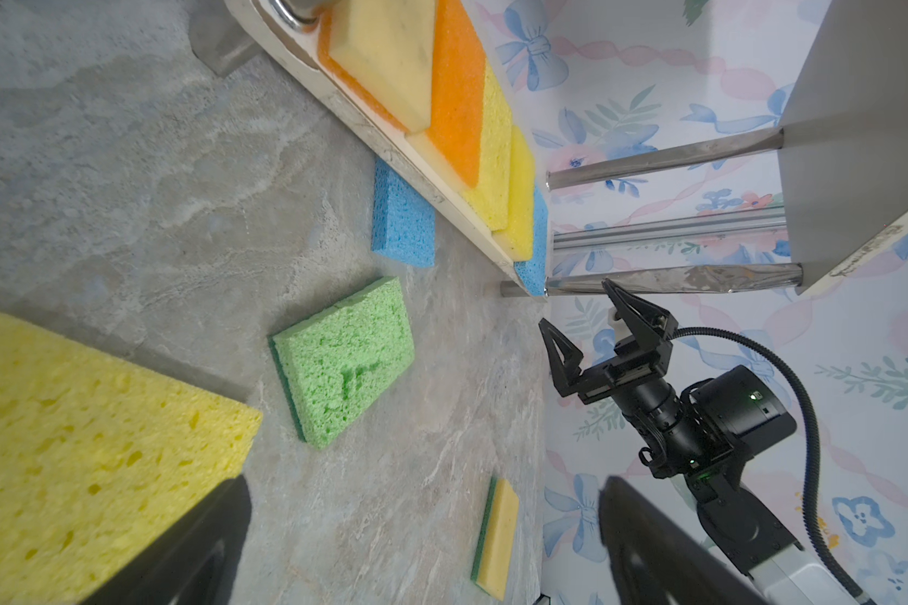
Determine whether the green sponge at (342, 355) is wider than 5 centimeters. yes
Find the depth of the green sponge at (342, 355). 24.0 centimeters
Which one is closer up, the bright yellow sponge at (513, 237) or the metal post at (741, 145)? the bright yellow sponge
